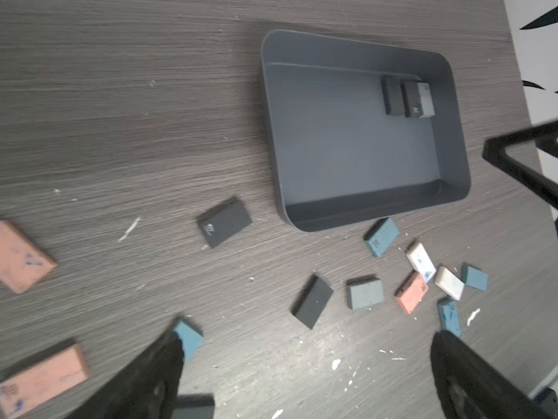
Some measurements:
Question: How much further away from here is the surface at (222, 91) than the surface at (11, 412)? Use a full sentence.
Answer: The distance from the camera to the surface at (222, 91) exceeds that to the surface at (11, 412) by 7.1 cm.

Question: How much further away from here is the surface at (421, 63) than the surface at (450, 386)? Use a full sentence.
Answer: The distance from the camera to the surface at (421, 63) exceeds that to the surface at (450, 386) by 25.5 cm.

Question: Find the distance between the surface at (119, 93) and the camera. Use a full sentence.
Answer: The distance from the camera to the surface at (119, 93) is 23.8 cm.

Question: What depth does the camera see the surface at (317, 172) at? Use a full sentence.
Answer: The estimated depth of the surface at (317, 172) from the camera is 29.6 cm.

